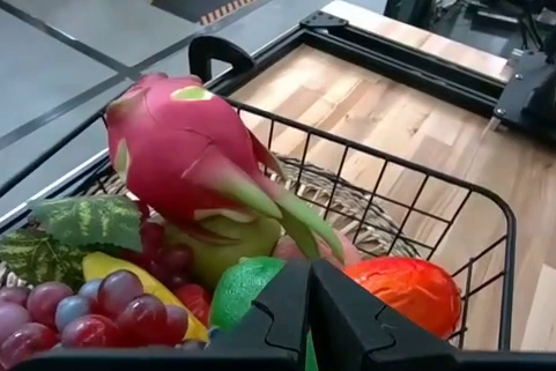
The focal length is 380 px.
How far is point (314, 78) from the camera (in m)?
0.53
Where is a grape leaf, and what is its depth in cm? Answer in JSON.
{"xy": [98, 219], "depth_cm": 19.0}
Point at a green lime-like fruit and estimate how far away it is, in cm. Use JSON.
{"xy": [247, 276], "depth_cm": 18.7}
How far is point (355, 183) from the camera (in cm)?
41.2
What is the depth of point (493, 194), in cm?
23.8
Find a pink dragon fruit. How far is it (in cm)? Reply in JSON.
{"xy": [186, 149], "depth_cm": 21.6}
